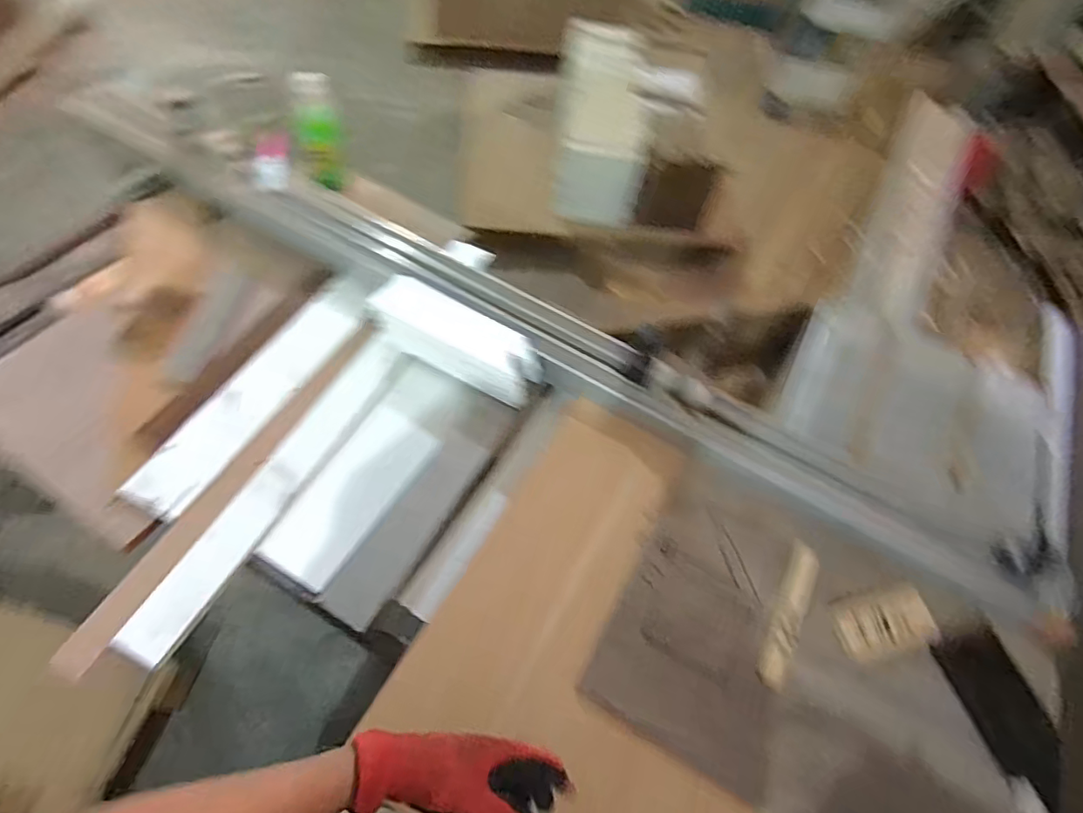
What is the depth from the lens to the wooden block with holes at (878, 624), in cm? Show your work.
Edge pixels: (836, 636), (928, 609)
True span across the view ≈ 12.0 cm
Span in the image = √((928 − 836)² + (636 − 609)²) = 96 px
Focal length ≈ 550 px
Depth = focal length × true span / span in the image = 550 × 12.0 / 96 = 68.8 cm
